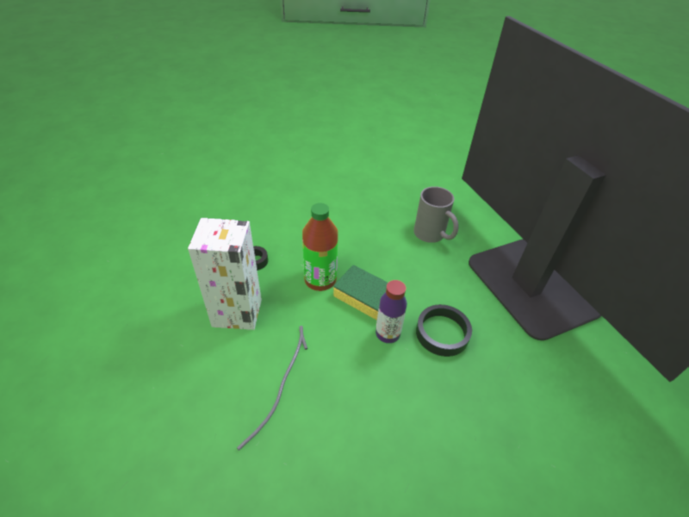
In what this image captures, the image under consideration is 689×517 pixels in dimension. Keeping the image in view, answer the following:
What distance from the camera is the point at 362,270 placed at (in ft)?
2.748

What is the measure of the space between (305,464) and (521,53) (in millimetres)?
721

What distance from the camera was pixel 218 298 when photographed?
0.716 m

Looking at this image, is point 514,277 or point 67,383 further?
point 514,277

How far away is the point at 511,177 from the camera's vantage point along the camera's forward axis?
0.833 meters

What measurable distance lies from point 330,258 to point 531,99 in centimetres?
42.8

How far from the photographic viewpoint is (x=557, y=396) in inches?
27.81

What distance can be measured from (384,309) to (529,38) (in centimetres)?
48.9

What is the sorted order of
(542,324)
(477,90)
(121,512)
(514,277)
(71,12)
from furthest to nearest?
(71,12) → (477,90) → (514,277) → (542,324) → (121,512)

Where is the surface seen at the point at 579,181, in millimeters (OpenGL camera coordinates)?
(349, 115, -664)

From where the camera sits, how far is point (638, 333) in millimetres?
671

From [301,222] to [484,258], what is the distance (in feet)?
1.286

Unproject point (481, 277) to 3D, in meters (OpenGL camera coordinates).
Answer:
(0.267, -0.038, -0.867)

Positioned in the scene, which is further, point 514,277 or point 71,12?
point 71,12

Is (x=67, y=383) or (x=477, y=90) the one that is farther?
(x=477, y=90)

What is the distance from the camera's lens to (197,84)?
1.412 meters

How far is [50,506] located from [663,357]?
85.9 centimetres

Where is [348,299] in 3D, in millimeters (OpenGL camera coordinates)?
(7, -74, -809)

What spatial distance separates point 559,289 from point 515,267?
0.088m

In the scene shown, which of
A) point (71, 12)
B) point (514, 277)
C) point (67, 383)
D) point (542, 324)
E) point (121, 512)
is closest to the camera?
point (121, 512)

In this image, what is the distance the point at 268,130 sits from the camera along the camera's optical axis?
1235 mm

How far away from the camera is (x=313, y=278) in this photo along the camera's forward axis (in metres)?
0.819

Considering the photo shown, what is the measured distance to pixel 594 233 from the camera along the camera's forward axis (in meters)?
0.695
